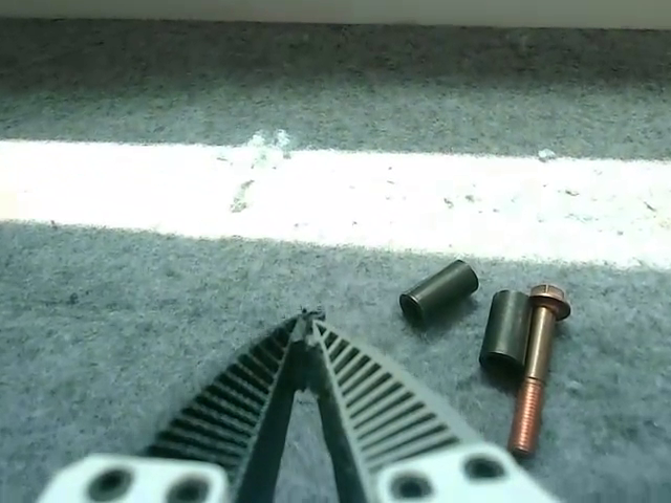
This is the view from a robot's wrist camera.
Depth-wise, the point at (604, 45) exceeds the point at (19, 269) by 5.5 inches.
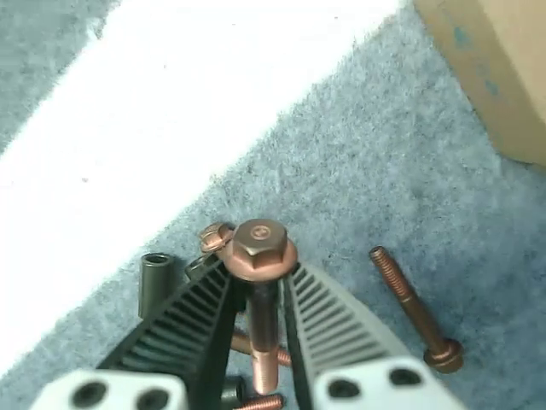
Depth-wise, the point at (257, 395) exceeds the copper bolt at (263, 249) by 4.9 inches.
